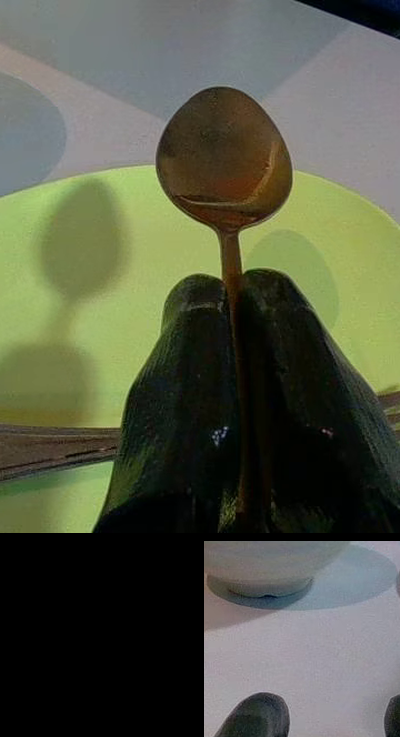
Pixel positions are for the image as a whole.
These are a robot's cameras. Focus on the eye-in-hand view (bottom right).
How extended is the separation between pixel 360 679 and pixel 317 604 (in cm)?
9.8

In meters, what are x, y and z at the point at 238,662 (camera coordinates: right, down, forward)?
(-0.039, 0.015, 0.218)

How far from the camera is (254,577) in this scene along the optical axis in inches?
9.77

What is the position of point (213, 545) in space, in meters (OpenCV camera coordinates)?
(-0.054, -0.056, 0.222)

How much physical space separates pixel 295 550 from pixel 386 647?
85 millimetres

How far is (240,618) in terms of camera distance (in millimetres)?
265

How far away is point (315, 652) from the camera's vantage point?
225mm

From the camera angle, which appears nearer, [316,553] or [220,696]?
[220,696]

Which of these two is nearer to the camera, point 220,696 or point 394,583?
point 220,696

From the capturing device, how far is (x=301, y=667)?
212mm

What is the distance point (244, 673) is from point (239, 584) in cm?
8.7

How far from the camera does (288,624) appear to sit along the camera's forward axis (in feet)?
0.842

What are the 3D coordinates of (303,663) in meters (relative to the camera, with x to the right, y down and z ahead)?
(0.001, 0.015, 0.215)

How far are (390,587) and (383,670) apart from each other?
11.8cm

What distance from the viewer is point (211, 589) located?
309 millimetres

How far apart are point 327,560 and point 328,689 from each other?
107 mm

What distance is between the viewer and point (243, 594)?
28.9 centimetres

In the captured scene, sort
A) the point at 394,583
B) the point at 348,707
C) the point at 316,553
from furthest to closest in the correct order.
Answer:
the point at 394,583
the point at 316,553
the point at 348,707

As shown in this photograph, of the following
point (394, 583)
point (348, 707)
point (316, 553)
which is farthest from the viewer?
point (394, 583)

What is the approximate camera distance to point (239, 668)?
0.696 ft

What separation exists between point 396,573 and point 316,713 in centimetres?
19.5

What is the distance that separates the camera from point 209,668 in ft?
0.698

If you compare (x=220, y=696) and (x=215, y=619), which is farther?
(x=215, y=619)
